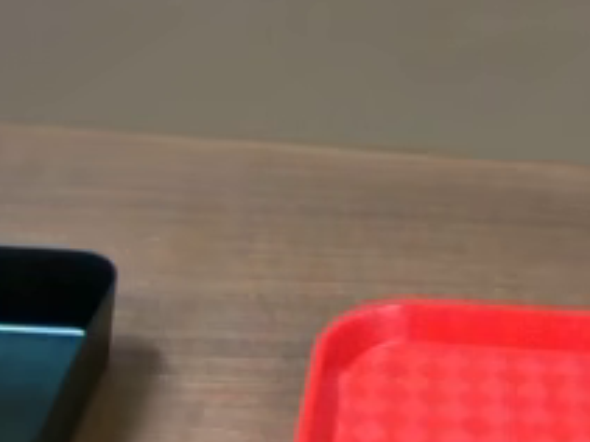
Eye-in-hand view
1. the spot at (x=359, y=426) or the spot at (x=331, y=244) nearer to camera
the spot at (x=359, y=426)
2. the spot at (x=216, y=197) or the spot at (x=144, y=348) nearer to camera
the spot at (x=144, y=348)
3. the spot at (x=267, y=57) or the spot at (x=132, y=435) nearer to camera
the spot at (x=132, y=435)
